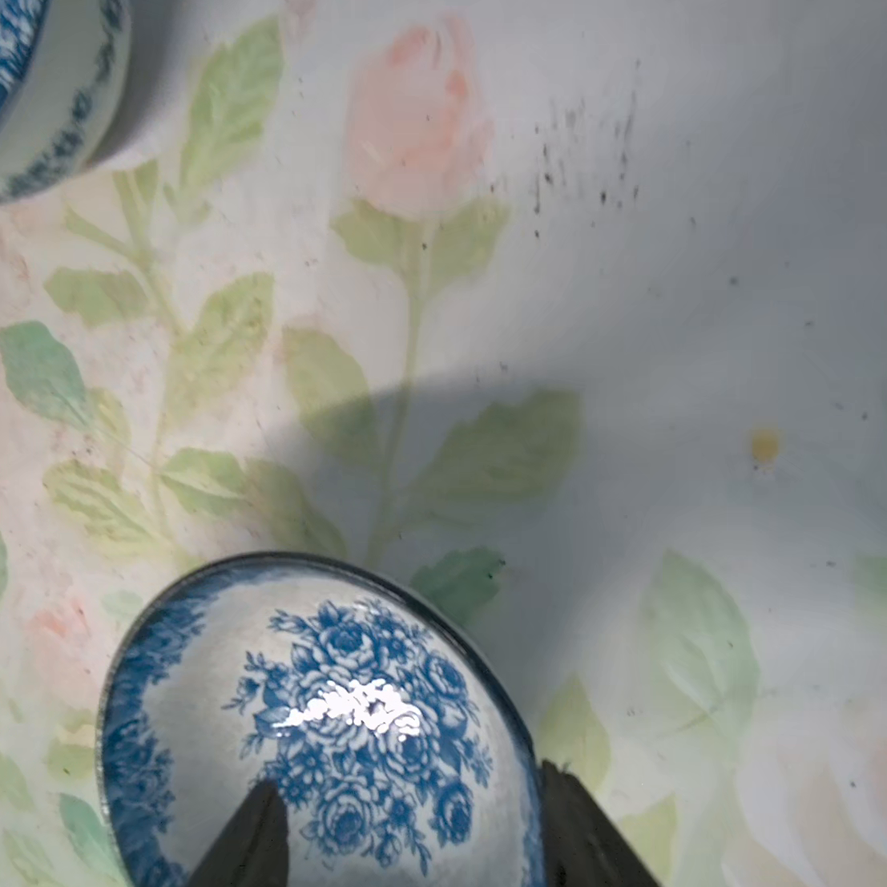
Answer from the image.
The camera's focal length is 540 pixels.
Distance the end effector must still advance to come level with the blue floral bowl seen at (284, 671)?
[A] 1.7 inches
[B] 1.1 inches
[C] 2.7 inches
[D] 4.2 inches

[C]

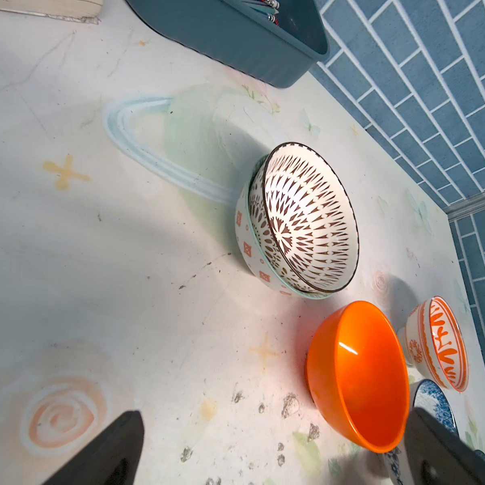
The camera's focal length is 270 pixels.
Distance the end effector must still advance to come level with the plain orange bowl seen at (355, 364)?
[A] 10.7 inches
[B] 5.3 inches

[B]

